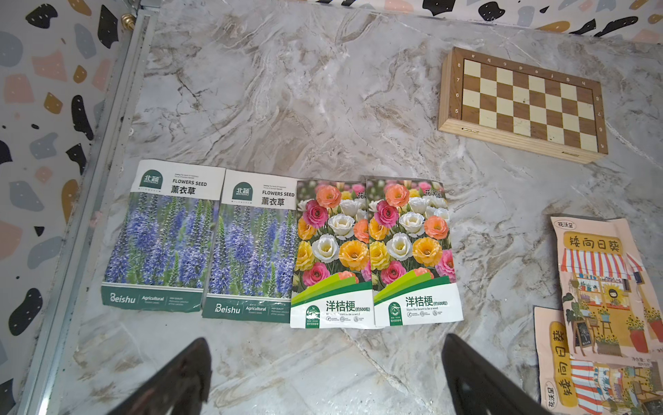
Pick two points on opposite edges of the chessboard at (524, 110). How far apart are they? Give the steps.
True size ≈ 13.4 cm
Edges: (516, 148), (535, 66)
Apparent size = √((535 - 516)² + (148 - 66)²) = 84 px
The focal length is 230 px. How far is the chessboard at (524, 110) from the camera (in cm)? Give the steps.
Distance from the camera = focal length × true size / apparent size = 230 × 13.4 / 84 = 36.7 cm
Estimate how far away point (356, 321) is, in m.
0.276
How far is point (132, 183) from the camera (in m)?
0.298
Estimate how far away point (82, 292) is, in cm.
27.1
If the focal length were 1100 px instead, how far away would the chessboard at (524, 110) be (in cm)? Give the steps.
Distance from the camera = focal length × true size / apparent size = 1100 × 13.4 / 84 = 175.5 cm
